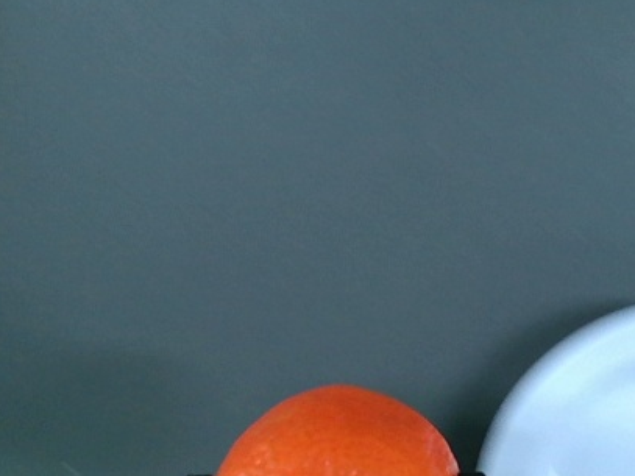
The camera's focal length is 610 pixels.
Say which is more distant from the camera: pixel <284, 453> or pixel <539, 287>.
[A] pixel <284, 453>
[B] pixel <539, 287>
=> [B] pixel <539, 287>
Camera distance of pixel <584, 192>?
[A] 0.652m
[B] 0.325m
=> [B] 0.325m
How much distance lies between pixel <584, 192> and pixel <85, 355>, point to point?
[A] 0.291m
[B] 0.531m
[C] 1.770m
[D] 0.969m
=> [A] 0.291m
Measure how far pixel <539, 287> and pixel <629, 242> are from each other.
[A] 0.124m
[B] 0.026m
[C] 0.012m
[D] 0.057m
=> [D] 0.057m
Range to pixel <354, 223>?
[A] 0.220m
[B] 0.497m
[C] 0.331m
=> [C] 0.331m
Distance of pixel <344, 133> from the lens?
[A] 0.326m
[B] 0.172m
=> [A] 0.326m
